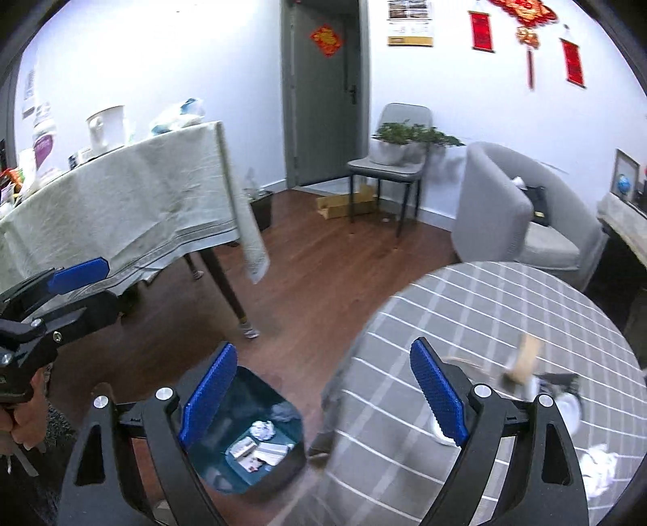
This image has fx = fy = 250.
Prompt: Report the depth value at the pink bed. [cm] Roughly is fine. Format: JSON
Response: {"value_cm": null}

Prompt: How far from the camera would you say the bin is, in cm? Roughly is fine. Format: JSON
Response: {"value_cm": 55}

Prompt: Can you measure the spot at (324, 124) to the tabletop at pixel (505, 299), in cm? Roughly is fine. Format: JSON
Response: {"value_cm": 251}

